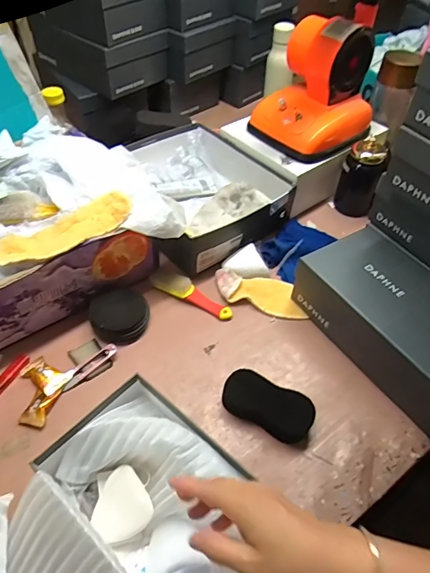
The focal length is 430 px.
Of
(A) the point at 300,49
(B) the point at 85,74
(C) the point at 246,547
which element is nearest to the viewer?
(C) the point at 246,547

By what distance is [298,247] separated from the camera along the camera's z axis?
2.577 feet

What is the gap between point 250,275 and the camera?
2.498 feet

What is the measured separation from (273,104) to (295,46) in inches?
4.21

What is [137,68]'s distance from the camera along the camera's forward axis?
97.1cm

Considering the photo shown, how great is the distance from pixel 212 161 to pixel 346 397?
582 mm

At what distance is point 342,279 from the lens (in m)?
0.66

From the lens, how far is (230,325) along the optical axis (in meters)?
0.71

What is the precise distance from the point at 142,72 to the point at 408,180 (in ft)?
2.22

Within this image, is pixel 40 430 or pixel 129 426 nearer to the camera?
pixel 129 426

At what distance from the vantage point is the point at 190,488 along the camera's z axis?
1.234 feet

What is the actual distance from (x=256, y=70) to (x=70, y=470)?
977mm

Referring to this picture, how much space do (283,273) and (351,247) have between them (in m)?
0.13

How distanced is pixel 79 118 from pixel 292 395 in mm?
783

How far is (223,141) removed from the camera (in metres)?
0.92

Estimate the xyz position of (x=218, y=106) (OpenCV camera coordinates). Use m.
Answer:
(0.010, -0.500, 1.193)

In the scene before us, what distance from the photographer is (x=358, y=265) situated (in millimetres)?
684

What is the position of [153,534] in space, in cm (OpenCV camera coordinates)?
(-7.0, 28.1, 48.8)

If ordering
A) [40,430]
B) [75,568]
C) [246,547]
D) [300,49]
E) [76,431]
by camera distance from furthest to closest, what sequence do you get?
[300,49]
[40,430]
[76,431]
[75,568]
[246,547]

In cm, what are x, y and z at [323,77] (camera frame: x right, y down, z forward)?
(19.9, -38.5, 79.2)

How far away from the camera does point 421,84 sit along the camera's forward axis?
53.6 cm

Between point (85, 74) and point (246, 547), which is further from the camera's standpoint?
point (85, 74)

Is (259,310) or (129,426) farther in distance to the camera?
(259,310)
